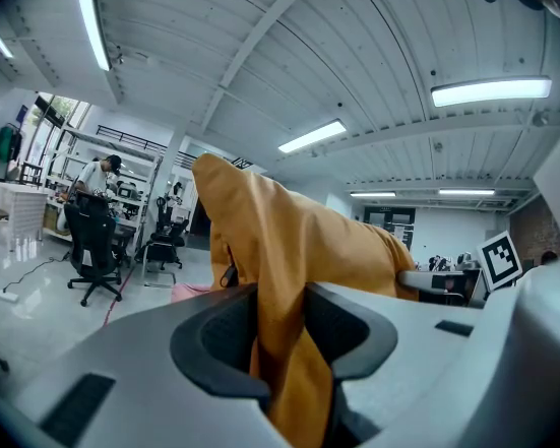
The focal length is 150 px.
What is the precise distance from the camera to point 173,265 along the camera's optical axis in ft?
8.343

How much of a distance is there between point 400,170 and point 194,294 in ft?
12.973

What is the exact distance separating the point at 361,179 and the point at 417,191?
5.766 ft

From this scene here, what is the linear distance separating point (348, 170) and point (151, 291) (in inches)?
173.58

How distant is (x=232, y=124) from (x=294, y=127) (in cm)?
121.6

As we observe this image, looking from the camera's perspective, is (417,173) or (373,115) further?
(417,173)

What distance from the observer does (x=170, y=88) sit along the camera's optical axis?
5.130 ft

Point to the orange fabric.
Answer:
(293,288)

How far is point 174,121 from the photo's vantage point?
230.1 cm

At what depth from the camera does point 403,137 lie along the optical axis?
1.548m

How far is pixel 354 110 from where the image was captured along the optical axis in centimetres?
159.6

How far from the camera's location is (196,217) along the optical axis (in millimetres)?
4816

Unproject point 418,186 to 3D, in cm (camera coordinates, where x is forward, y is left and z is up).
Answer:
(281.9, -328.2, 82.8)

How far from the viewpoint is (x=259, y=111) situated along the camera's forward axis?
1.817m

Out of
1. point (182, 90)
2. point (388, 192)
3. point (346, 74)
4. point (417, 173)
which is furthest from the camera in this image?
point (388, 192)

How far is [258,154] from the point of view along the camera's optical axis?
3.564 m

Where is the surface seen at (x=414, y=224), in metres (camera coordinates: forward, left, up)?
(4.100, -4.414, -0.086)

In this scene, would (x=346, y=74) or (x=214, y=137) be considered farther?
(x=214, y=137)
